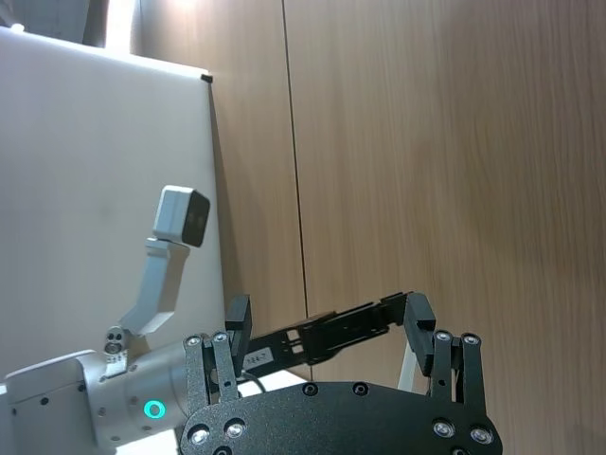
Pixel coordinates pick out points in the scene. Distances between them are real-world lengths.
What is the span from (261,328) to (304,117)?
459 mm

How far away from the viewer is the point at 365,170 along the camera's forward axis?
0.542 metres

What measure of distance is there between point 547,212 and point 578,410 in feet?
0.605

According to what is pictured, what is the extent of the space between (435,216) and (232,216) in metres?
0.555

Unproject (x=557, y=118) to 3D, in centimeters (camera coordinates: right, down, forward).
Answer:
(23.4, -9.9, 34.1)

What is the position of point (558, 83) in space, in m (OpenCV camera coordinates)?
(0.233, -0.131, 0.339)

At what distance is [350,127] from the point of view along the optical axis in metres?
0.561

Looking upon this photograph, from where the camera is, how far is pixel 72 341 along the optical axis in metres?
0.754

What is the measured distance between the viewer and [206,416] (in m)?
0.108

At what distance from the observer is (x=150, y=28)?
53.25 inches

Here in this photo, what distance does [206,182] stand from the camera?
93.8cm

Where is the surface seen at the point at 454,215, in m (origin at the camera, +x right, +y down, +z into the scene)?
(0.176, -0.013, 0.432)

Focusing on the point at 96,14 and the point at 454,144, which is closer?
the point at 454,144

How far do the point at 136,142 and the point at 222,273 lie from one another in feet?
1.228

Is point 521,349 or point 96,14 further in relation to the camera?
point 96,14

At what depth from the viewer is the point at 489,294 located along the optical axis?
405mm

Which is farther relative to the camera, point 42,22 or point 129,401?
point 42,22

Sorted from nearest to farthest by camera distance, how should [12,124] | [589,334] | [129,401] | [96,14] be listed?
[129,401]
[589,334]
[12,124]
[96,14]

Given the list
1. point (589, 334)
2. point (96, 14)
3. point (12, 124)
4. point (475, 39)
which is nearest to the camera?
point (589, 334)

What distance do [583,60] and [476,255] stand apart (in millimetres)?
206

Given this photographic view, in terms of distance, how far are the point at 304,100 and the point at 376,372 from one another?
0.459 meters

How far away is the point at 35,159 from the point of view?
2.350 ft

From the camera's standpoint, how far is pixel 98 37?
98.71 inches
